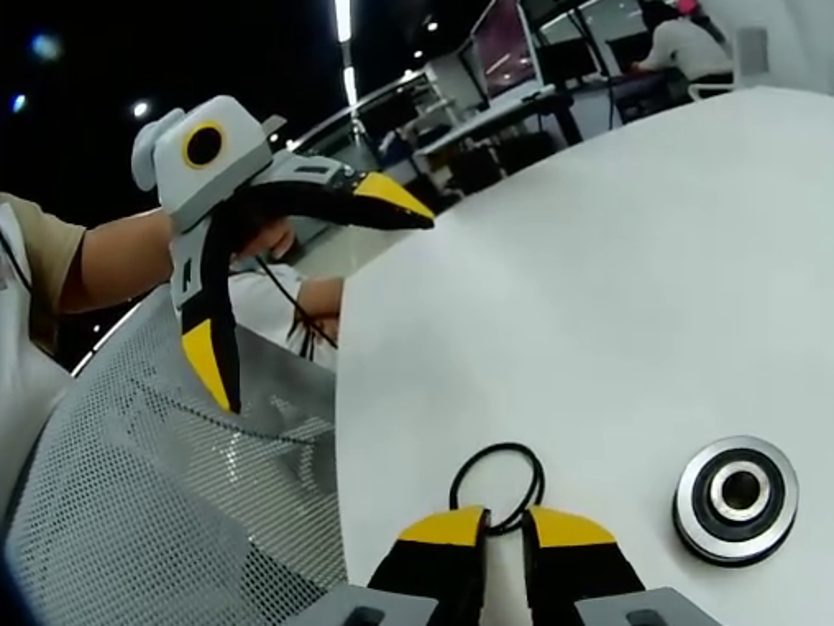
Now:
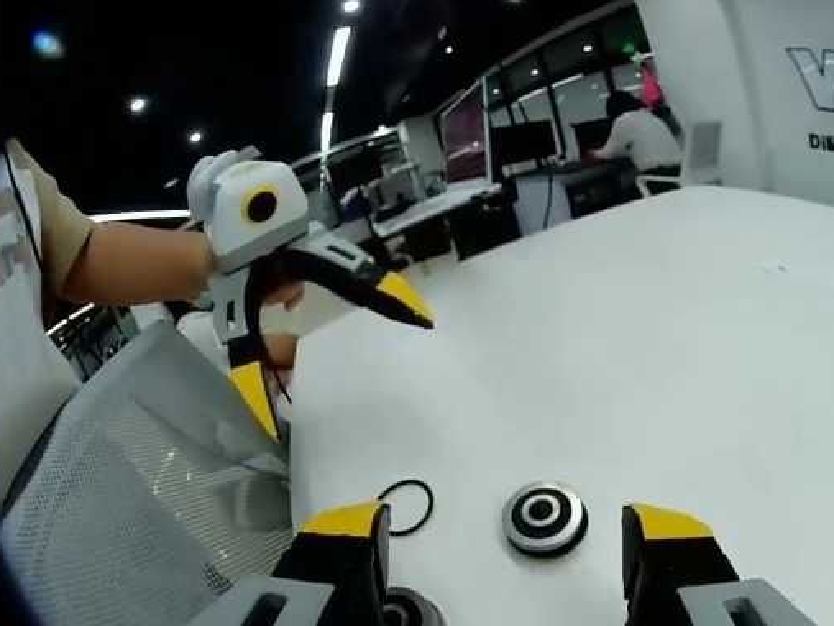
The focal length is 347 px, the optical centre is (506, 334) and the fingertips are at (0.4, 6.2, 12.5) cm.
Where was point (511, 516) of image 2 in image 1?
[691, 499]
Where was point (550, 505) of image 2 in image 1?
[757, 483]
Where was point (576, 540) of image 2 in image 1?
[779, 543]
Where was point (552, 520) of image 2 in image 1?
[758, 509]
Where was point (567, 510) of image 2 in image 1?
[779, 493]
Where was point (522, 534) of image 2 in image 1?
[707, 531]
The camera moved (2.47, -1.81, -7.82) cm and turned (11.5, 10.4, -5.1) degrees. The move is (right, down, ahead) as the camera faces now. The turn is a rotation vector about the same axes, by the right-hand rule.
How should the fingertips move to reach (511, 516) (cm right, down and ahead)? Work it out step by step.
Match in image 1: (691, 499)
Lens distortion: noticeable, but triangulation still works here
With the camera's turn undone = (691, 499) rotated by (-11.5, -10.4, 5.1) degrees = (615, 592)
Shift in x = 615 − 511 = 104 px
Pixels from centre = 615 − 506 = 109 px
Depth = (focal length × move right − pixels from centre × move ahead) / shift = (347 × 2.47 − 109 × (-7.82)) / 104 = (857.09 − (-852.38)) / 104 = 1709.47 / 104 = 16.4 cm
Right of the camera ≈ 0.2 cm
Down from the camera ≈ 9.5 cm
From the fingertips = (right, down, depth) − fingertips = (0.2, 9.5, 16.4) − (0.4, 6.2, 12.5) = (-0.2, 3.3, 3.9) cm
Between the fingers? no
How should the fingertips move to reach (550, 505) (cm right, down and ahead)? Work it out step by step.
Match in image 1: (757, 483)
Lens distortion: too large to triangulate
Depth ≈ 16.0 cm
Right of the camera ≈ 2.2 cm
Down from the camera ≈ 8.7 cm
From the fingertips = (right, down, depth) − fingertips = (2.2, 8.7, 16.0) − (0.4, 6.2, 12.5) = (1.8, 2.5, 3.5) cm
Between the fingers? no
